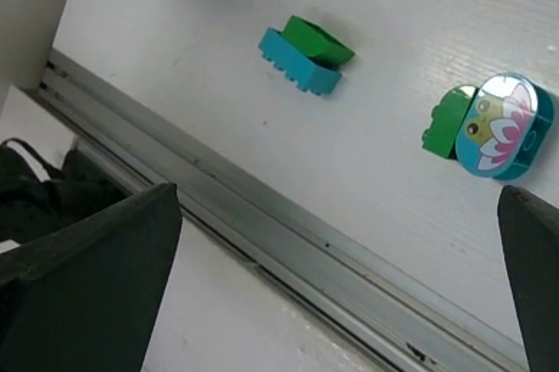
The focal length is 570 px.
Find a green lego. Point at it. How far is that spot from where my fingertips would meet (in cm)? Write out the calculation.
Where the fingertips would meet: at (336, 199), depth: about 14.9 cm
Green lego: at (450, 112), depth: about 34.1 cm
Ahead = object depth - fingertip depth = 34.1 - 14.9 = 19.2 cm
Right of the fingertips: about 6.1 cm
Down from the fingertips: about -2.8 cm
Total distance = sqrt(ahead^2 + right^2 + down^2) = sqrt(19.2^2 + 6.1^2 + (-2.8)^2) = 20.3 cm
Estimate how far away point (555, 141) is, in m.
0.33
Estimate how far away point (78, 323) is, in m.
0.10
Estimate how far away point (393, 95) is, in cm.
40.5
